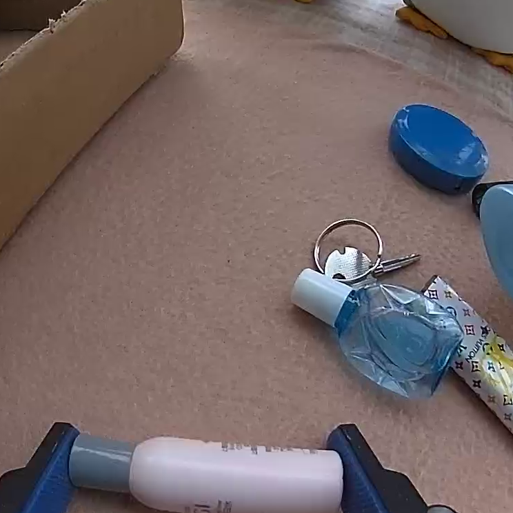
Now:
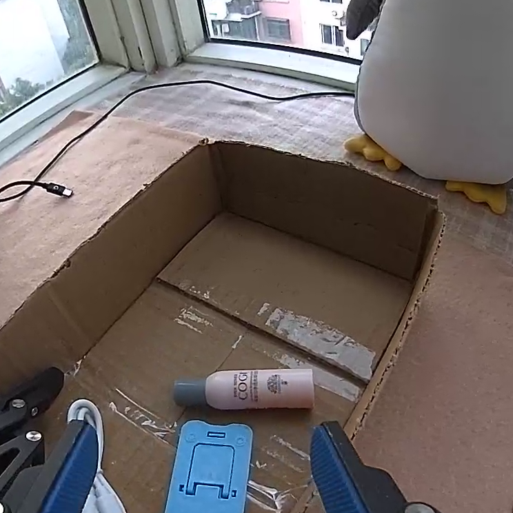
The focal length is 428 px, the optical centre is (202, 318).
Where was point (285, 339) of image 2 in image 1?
hidden
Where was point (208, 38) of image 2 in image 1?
out of view
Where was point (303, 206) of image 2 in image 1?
out of view
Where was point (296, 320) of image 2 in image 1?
hidden
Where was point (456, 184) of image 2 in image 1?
out of view
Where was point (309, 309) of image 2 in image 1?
hidden
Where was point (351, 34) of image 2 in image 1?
out of view
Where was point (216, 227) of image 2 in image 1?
out of view
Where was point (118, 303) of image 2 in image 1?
out of view
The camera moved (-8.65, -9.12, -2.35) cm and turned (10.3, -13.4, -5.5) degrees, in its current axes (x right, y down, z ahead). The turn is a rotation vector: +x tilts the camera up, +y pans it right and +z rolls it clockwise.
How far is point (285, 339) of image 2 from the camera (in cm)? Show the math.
Same point in image 1: hidden, so can't triangulate
Estimated depth ≈ 24.0 cm
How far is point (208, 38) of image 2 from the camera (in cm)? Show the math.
Same point in image 1: out of view, so can't triangulate
Estimated depth ≈ 52.3 cm
